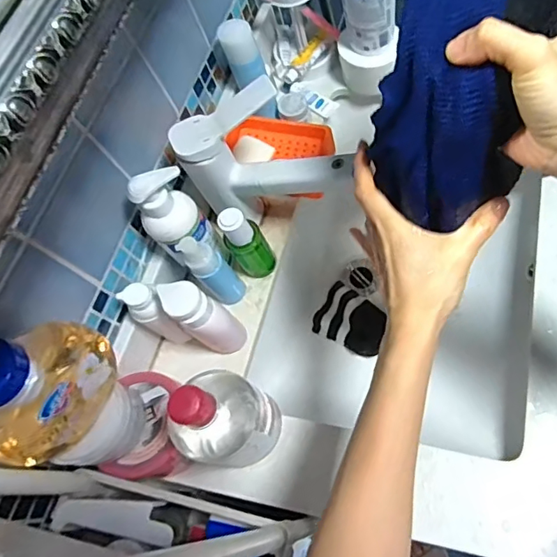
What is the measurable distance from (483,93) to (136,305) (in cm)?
37.0

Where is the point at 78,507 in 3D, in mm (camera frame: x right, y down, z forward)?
(-148, 177, 464)

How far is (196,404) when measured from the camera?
0.401 metres

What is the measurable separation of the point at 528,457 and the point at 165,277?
415 mm

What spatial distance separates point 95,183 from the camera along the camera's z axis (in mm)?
487

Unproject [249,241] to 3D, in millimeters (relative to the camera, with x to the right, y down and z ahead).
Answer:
(-24, -42, 548)

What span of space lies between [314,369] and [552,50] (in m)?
0.502

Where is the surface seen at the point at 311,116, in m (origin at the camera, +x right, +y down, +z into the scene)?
(0.049, -0.222, 0.673)

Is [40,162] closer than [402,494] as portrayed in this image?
Yes

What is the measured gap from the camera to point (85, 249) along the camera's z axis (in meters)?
0.496

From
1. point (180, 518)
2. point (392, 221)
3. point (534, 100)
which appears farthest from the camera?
point (180, 518)

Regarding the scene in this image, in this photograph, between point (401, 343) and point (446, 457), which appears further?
point (446, 457)

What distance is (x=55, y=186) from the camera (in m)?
0.447

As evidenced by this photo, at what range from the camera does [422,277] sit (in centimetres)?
36.1

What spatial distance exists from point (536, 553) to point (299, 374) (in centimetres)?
32.6

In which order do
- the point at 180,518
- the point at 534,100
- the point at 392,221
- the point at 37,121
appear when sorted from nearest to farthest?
the point at 37,121 → the point at 534,100 → the point at 392,221 → the point at 180,518

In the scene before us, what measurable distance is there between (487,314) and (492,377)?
0.264ft

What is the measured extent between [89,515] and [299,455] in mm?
182

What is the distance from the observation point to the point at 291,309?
71.6cm

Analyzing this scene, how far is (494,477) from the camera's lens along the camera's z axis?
0.474 metres

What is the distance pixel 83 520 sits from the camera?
0.458 meters

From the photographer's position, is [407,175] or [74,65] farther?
[407,175]

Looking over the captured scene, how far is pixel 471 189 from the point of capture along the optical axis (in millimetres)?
329
